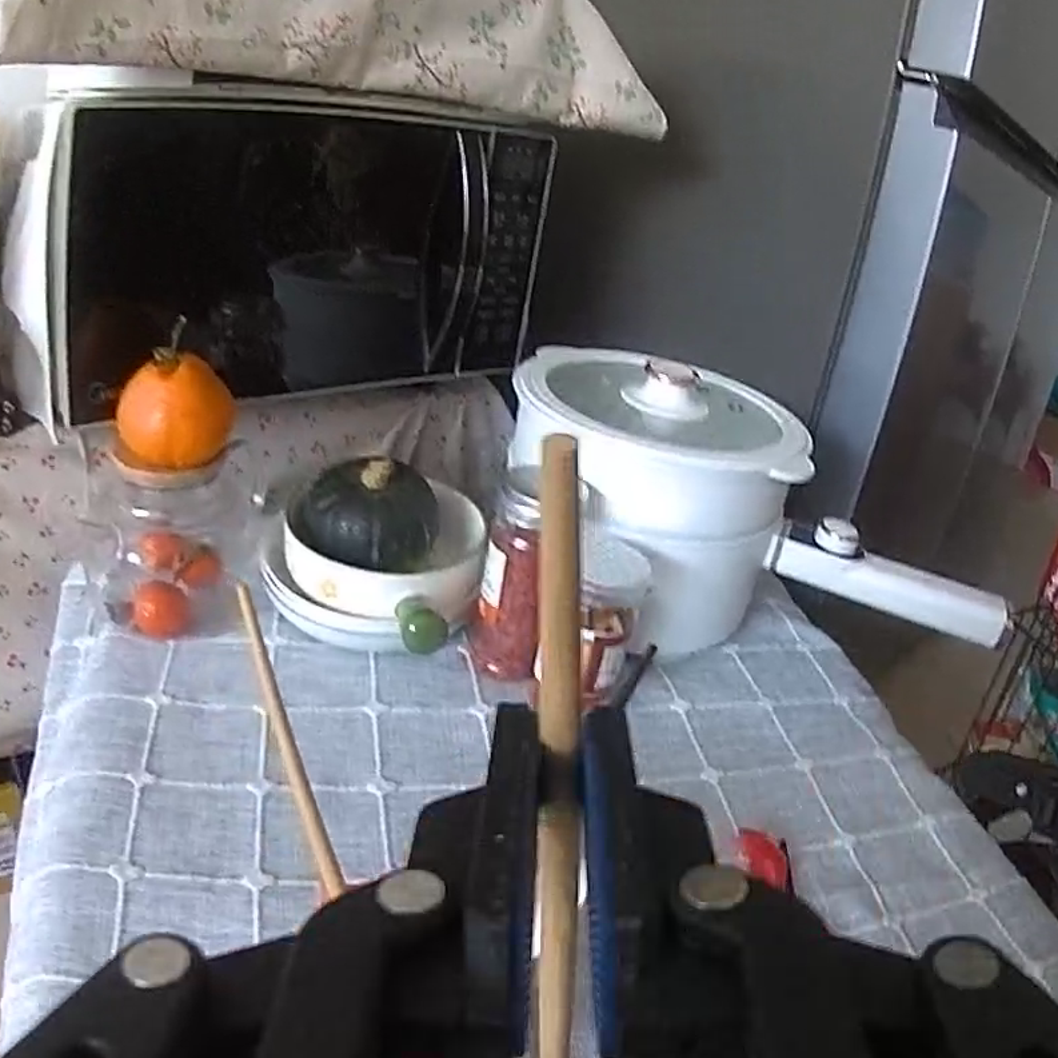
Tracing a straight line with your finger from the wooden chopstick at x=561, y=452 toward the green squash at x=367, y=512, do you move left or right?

left

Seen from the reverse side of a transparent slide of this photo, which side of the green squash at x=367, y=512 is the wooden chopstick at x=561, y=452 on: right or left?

left

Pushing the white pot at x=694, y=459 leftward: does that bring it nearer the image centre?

yes

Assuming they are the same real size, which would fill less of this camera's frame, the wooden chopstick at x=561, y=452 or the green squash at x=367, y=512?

the green squash

